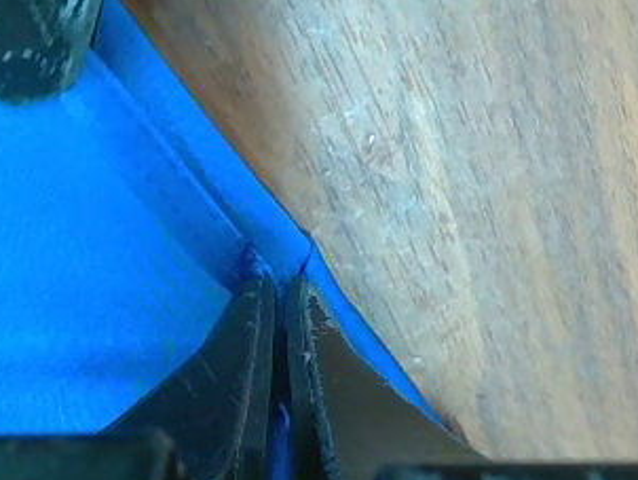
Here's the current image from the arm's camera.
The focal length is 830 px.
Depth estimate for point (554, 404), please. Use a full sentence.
The camera sees point (554, 404) at a depth of 0.174m.

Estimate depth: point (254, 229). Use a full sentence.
The camera is separated from point (254, 229) by 0.150m.

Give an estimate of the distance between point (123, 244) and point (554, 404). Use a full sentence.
The Euclidean distance from point (123, 244) to point (554, 404) measures 0.093m.

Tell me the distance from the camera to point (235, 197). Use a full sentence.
Point (235, 197) has a depth from the camera of 0.147m.

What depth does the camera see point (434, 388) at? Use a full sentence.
The scene depth at point (434, 388) is 0.169m.

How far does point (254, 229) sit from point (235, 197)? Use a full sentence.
In the real scene, point (235, 197) and point (254, 229) are separated by 0.007m, point to point.

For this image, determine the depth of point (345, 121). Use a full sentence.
From the viewpoint of this photo, point (345, 121) is 0.149m away.

